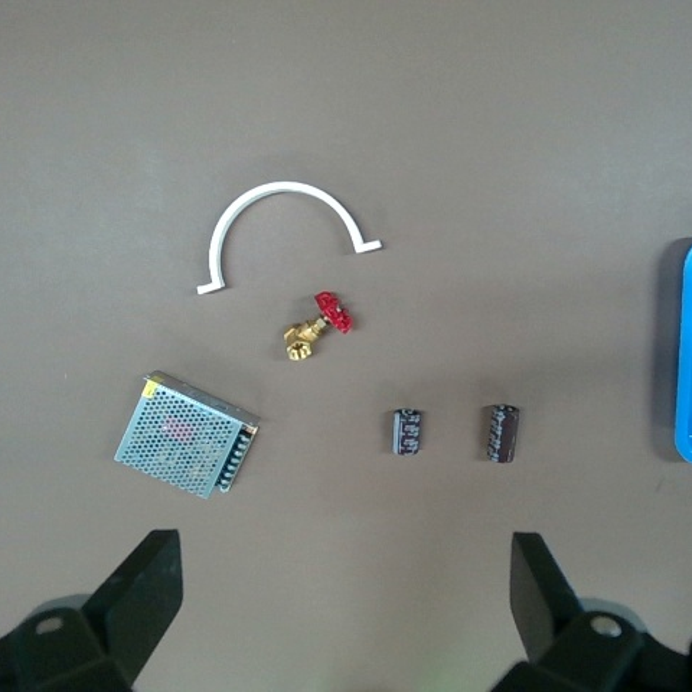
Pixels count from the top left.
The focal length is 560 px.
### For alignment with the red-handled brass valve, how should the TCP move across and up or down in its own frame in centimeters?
Left 7.6 centimeters, then up 4.2 centimeters

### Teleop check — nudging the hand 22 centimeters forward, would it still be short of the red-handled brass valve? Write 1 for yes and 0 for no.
1

